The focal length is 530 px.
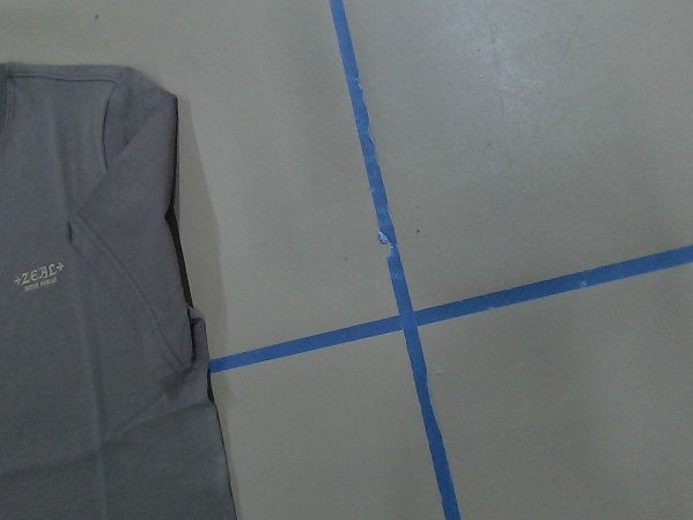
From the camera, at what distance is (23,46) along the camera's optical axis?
19.80 inches

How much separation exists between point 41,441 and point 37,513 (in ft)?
0.186

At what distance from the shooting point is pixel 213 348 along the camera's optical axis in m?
0.408

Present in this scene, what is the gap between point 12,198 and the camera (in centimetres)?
48.6

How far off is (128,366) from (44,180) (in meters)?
0.189

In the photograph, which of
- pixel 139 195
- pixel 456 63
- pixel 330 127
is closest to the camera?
pixel 456 63

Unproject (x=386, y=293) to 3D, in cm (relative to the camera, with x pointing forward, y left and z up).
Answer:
(36.8, -2.8, -2.3)

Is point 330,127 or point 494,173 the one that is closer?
point 494,173

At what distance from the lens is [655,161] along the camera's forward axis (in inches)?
12.75

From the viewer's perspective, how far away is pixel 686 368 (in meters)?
0.308

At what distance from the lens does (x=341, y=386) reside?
0.371 meters

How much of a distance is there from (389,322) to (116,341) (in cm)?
22.6

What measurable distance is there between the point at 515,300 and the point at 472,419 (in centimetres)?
8.1

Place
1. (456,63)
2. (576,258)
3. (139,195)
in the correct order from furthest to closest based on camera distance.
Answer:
(139,195), (456,63), (576,258)

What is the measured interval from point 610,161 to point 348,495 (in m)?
0.275

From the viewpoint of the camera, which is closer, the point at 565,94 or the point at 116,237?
the point at 565,94

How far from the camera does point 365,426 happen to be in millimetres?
363

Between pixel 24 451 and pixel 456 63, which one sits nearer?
pixel 456 63

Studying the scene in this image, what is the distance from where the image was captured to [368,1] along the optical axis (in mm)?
395

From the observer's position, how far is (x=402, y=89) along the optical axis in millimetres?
380

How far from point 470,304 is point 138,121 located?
30.9cm

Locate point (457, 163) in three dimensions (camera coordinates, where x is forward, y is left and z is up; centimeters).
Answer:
(36.2, -7.5, 6.5)

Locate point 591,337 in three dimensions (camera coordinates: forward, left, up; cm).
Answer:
(32.5, -15.0, -4.7)
